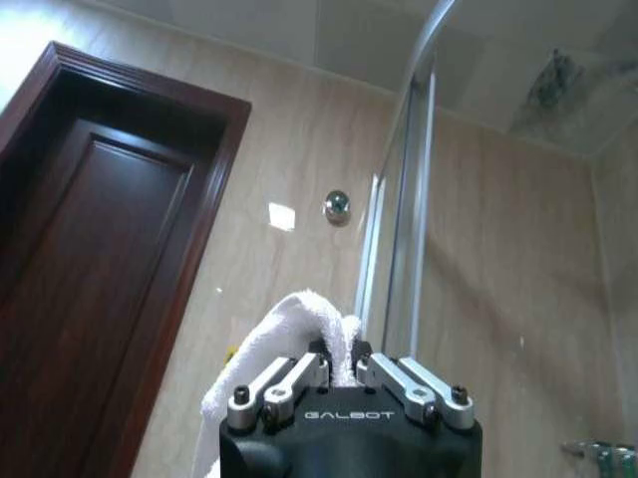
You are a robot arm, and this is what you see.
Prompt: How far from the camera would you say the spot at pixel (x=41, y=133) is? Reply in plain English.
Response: Roughly 1.20 m from the viewpoint.

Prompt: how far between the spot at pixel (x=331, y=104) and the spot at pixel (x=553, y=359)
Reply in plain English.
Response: Close to 1.03 m.

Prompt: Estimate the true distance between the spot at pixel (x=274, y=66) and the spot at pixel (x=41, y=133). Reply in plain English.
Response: roughly 0.89 m

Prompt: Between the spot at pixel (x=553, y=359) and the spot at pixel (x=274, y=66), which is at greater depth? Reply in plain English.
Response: The spot at pixel (x=274, y=66) is further.

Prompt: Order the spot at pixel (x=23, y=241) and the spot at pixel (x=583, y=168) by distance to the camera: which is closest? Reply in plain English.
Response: Should be the spot at pixel (x=23, y=241).

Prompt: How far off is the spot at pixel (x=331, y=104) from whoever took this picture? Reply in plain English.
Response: 1.30 m.

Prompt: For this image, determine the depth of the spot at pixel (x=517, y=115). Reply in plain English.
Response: It's roughly 1.26 m from the lens.

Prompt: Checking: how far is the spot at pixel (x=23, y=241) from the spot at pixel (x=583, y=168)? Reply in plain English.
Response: roughly 2.11 m

